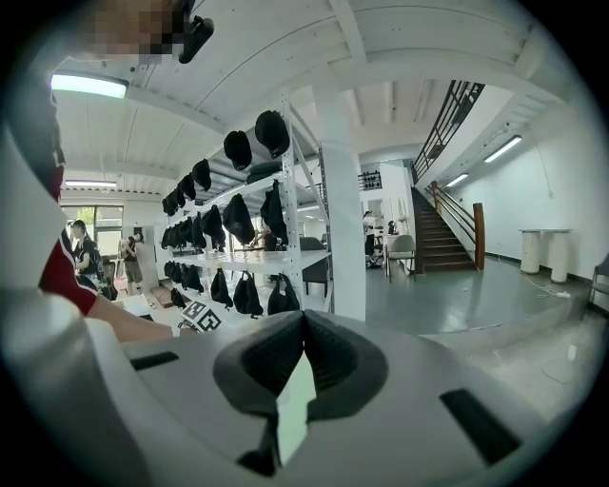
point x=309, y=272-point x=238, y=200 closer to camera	point x=238, y=200
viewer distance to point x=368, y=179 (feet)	18.1
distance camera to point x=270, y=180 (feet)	2.0
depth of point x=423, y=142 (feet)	12.6
